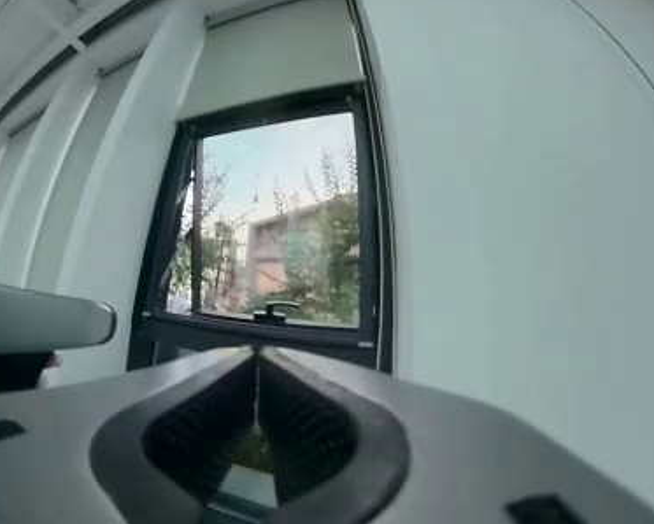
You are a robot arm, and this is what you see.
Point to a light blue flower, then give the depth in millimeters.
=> no light blue flower in view
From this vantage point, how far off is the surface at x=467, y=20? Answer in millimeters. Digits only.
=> 478
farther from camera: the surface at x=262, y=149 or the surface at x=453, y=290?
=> surface at x=262, y=149
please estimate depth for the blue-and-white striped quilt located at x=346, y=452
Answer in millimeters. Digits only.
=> no blue-and-white striped quilt visible
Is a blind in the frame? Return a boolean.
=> true
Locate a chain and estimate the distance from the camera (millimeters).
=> not in view
